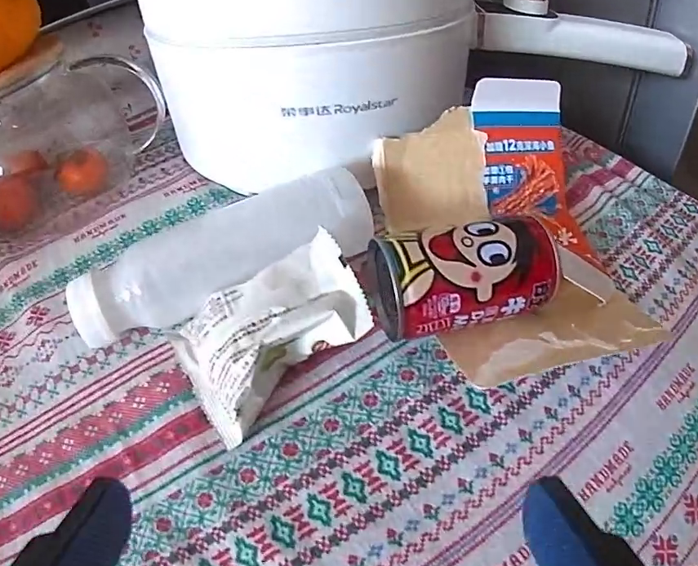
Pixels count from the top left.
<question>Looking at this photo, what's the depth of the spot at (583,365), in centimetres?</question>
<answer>The spot at (583,365) sits about 23 cm away.</answer>
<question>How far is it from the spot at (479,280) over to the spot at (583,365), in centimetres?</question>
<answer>I get 8 cm.</answer>
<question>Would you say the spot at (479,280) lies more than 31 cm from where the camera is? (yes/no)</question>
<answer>No</answer>
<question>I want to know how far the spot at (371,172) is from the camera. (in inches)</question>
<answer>The depth is 11 in.</answer>
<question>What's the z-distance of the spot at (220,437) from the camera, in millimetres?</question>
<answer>Depth: 212 mm.</answer>
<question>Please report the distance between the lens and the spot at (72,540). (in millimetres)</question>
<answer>The camera is 74 mm from the spot at (72,540).</answer>
